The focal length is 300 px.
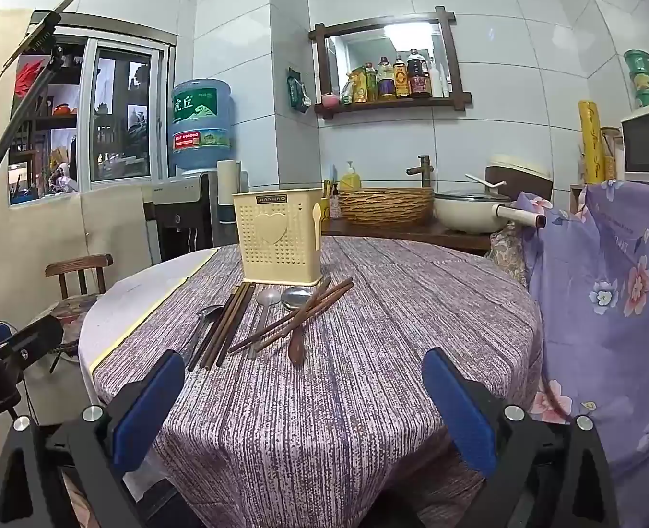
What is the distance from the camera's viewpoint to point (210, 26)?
3.535 ft

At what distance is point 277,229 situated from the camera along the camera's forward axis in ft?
1.520

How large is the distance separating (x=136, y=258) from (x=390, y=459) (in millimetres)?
1235

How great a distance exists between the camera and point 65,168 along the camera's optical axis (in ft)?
2.739

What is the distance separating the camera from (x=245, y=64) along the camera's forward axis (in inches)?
42.00

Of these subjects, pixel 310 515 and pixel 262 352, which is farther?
pixel 262 352

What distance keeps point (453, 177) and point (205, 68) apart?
132.1cm

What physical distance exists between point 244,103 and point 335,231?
700mm

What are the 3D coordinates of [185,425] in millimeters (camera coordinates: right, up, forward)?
(-100, -118, 175)

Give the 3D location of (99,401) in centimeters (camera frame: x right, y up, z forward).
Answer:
(-22.4, -13.9, 20.9)

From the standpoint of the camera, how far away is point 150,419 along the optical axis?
0.073 metres

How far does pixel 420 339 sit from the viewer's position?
0.295 metres

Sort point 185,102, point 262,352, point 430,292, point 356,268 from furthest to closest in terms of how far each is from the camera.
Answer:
1. point 185,102
2. point 356,268
3. point 430,292
4. point 262,352

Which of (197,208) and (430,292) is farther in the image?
(197,208)

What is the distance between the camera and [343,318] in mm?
357

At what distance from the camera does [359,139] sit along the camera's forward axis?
136.6 cm

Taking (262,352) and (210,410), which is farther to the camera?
(262,352)

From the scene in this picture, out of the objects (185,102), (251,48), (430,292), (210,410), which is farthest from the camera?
(251,48)

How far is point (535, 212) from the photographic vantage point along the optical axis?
0.700m

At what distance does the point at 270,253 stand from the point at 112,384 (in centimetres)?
32.3

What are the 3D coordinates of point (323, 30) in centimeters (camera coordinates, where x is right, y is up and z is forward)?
(2.2, 124.9, 122.0)

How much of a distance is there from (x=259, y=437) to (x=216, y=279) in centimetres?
39.5

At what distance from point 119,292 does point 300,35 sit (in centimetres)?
146.6
